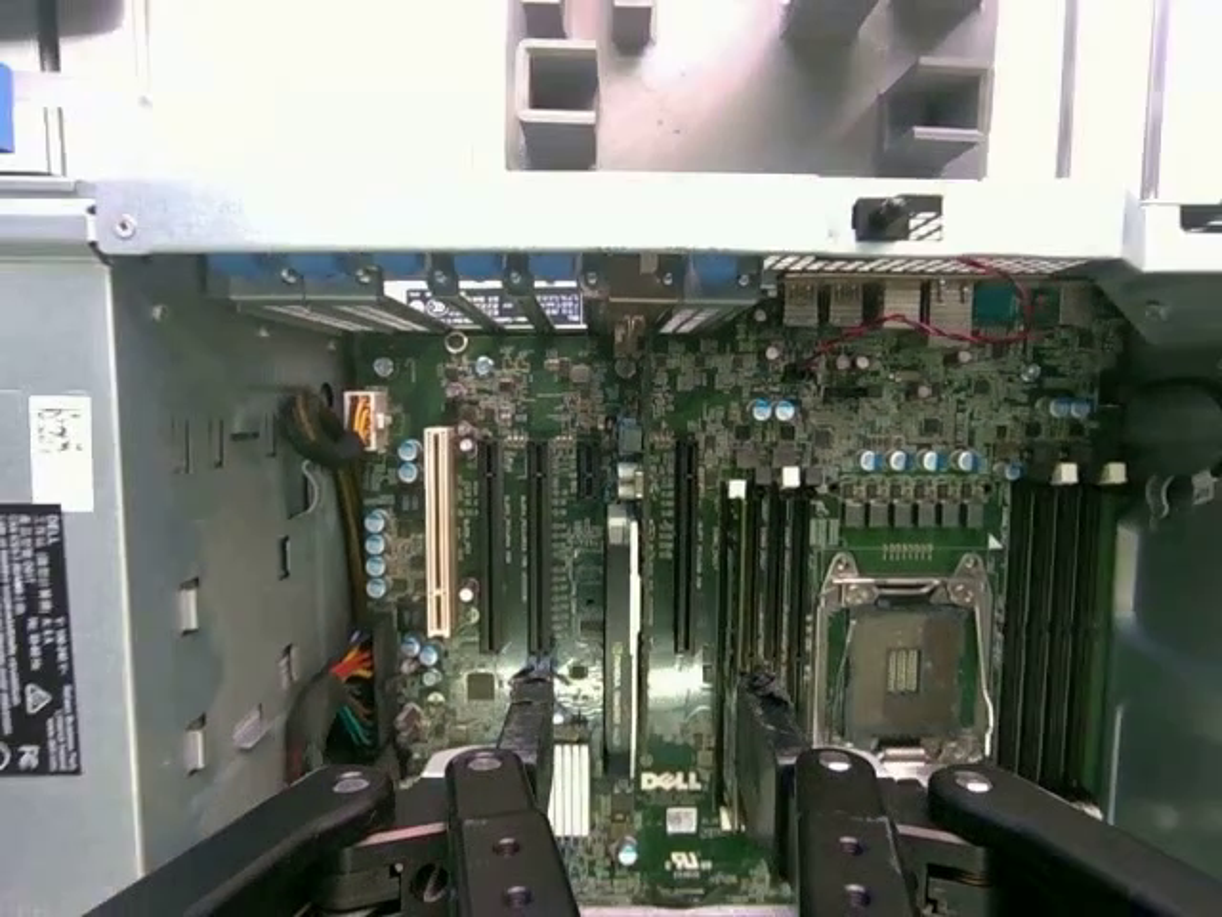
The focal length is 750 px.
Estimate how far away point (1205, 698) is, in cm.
27.7
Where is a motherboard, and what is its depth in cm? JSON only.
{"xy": [766, 497], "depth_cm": 31.5}
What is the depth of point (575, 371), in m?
0.312
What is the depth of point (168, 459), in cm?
18.9
